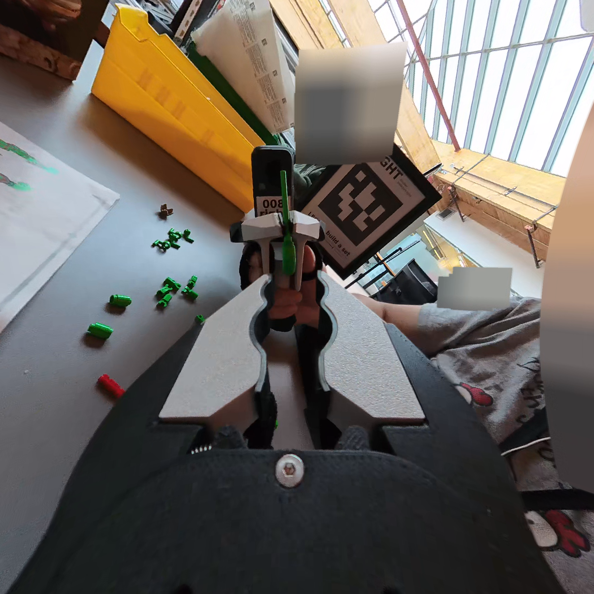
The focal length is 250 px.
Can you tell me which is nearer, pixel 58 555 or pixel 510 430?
pixel 58 555

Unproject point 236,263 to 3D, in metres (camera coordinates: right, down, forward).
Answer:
(-0.084, -0.047, 0.347)

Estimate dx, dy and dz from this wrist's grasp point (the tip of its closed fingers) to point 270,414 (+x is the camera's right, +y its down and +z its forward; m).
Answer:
(-0.022, 0.117, 0.064)

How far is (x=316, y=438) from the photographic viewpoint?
0.796 feet

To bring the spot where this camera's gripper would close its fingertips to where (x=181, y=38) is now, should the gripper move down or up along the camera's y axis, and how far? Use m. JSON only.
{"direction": "up", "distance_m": 0.814}

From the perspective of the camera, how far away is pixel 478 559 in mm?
40

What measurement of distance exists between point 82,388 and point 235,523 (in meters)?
0.14

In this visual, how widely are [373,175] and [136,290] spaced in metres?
0.59

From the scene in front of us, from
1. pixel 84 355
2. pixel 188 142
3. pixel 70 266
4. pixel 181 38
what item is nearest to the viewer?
pixel 84 355

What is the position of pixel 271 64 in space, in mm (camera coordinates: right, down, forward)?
(-61, -561, 601)

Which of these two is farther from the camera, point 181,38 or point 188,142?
point 181,38

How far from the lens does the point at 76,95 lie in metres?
0.30

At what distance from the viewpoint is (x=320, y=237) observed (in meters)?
0.23

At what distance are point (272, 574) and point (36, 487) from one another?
0.404 ft

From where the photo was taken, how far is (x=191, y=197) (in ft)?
1.19

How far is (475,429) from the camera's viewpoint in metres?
0.06

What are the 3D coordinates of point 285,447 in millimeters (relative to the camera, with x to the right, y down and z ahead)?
(-10, 127, 210)

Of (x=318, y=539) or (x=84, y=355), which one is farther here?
(x=84, y=355)

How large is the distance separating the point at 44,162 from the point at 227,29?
0.62m

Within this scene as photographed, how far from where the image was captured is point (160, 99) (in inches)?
13.48

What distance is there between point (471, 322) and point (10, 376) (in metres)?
0.46

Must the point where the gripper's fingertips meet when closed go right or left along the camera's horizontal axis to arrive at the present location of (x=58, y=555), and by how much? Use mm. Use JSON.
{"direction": "left", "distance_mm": 41}

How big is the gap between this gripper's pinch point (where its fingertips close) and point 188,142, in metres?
0.36

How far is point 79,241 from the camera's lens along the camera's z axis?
0.18m

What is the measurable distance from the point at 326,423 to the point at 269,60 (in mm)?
781

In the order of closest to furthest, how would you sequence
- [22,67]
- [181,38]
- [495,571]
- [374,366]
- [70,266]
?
[495,571]
[374,366]
[70,266]
[22,67]
[181,38]

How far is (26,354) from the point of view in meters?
0.12
